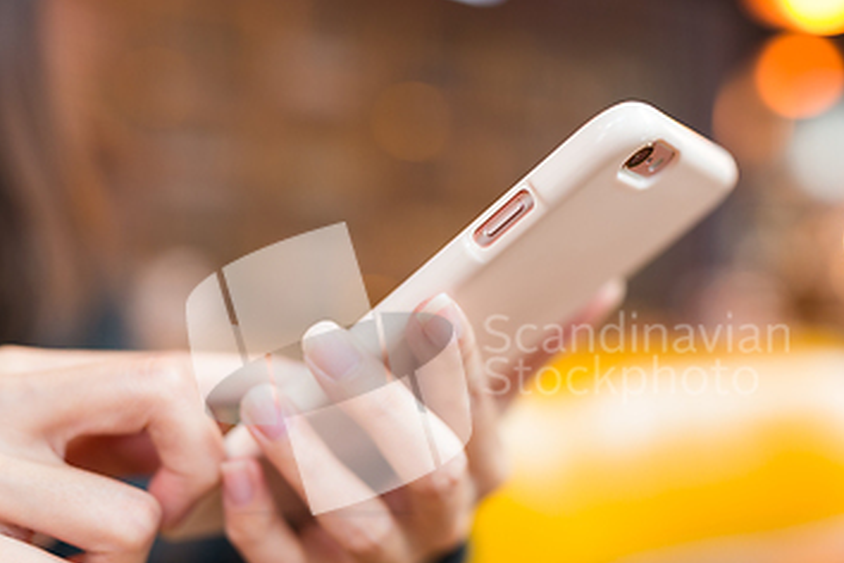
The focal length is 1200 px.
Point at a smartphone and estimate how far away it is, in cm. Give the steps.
Position in the image: (575, 227)
Opposite edges: (375, 308), (709, 141)
Apparent size = √((709 − 375)² + (308 − 141)²) = 373 px
Real size ≈ 9.3 cm
Depth = focal length × real size ÷ apparent size = 1200 × 9.3 ÷ 373 = 29.9 cm
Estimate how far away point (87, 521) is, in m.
0.279
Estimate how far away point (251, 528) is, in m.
0.324
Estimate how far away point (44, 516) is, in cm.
27.7
